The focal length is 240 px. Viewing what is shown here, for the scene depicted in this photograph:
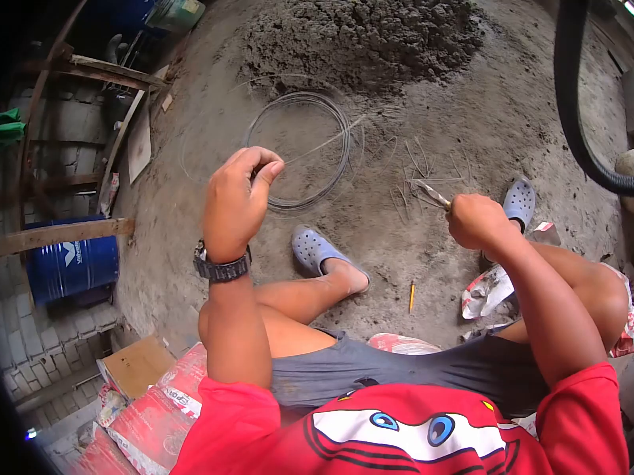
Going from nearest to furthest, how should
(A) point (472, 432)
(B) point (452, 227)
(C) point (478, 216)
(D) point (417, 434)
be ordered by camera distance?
(A) point (472, 432) < (D) point (417, 434) < (C) point (478, 216) < (B) point (452, 227)

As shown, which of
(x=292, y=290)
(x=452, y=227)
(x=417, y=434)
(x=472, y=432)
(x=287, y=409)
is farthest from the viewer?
(x=292, y=290)

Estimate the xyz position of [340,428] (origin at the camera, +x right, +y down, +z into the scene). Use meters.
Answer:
(0.020, 0.220, 0.215)

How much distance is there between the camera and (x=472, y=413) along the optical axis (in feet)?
0.580

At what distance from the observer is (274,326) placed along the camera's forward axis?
39.9 centimetres

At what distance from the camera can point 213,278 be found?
27.5 cm

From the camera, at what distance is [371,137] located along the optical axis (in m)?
0.706

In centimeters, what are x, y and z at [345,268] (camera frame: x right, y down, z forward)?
(8.4, 9.1, 70.3)

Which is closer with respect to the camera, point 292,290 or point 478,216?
point 478,216

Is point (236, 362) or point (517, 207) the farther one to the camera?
point (517, 207)

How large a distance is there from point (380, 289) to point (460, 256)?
28.0 cm

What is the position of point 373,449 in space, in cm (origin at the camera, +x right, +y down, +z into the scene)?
(4.6, 20.2, 15.9)

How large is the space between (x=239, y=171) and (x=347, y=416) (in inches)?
12.28

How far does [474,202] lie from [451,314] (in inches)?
21.31

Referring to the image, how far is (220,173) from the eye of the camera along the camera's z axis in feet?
0.838

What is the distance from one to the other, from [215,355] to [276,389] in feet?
0.484

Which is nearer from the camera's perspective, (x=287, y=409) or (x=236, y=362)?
(x=236, y=362)

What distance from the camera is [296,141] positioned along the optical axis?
80.0 centimetres

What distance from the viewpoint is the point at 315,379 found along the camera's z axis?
1.217 feet

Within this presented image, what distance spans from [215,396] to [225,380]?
0.033 meters

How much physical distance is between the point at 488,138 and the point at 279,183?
0.719 m

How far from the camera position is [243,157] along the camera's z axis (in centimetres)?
25.8

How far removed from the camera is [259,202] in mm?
273
